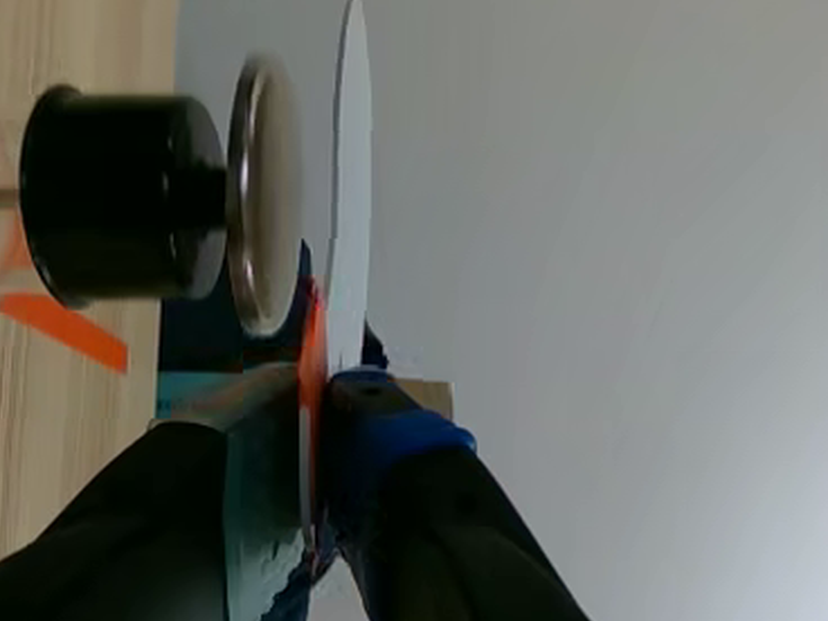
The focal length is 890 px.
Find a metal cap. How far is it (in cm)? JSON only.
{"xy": [264, 145], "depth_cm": 15.3}
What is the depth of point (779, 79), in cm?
100.8
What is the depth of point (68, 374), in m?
0.452
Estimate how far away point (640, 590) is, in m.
1.456
